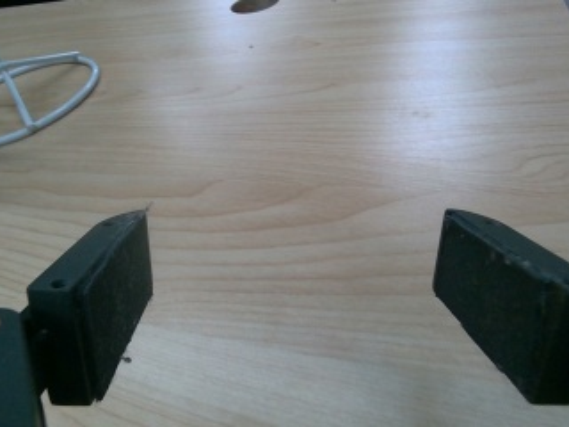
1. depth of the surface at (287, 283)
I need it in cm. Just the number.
15.9
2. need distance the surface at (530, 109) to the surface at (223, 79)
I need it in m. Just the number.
0.197
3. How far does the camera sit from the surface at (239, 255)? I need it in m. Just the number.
0.173
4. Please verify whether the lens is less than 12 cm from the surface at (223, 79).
no
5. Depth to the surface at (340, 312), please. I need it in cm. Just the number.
14.8
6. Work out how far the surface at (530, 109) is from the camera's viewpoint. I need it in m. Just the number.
0.211
